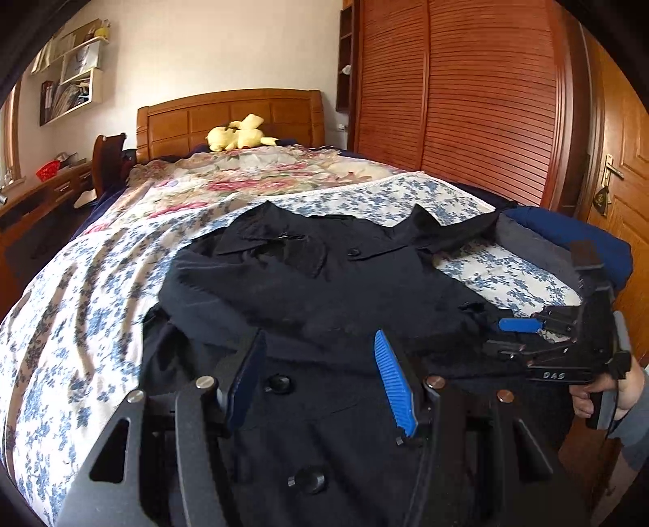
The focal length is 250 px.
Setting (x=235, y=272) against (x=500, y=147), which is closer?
(x=235, y=272)

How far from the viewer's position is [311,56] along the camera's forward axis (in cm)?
147.4

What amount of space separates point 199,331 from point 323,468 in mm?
193

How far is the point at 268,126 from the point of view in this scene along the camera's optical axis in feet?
5.238

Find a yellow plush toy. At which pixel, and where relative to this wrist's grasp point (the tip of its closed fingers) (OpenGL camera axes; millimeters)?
(239, 136), offset (-544, 918, -1288)

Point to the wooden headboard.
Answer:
(227,118)

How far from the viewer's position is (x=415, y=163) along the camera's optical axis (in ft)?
3.737

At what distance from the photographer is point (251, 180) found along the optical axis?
991 mm

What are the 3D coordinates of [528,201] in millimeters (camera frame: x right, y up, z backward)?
(725, 241, -629)

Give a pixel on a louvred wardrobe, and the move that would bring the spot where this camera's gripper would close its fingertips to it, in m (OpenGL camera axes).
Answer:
(467,101), offset (0.597, 0.727, -0.593)

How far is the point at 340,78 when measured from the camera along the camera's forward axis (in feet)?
5.342

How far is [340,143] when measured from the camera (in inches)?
77.98

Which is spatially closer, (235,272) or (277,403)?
(277,403)

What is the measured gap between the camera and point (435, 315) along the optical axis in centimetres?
28.9

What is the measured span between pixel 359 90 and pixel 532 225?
1518 millimetres

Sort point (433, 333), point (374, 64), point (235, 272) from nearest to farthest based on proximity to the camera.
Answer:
point (433, 333)
point (235, 272)
point (374, 64)

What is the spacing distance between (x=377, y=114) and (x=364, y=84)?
0.957 feet

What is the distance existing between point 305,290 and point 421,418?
29.2 centimetres

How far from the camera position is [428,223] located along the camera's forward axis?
1.547 ft

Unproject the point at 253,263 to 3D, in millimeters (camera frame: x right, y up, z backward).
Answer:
(-113, 10, -400)

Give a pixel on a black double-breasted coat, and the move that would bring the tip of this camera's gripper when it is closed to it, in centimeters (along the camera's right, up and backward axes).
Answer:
(308, 292), offset (-1.8, 0.3, -21.4)
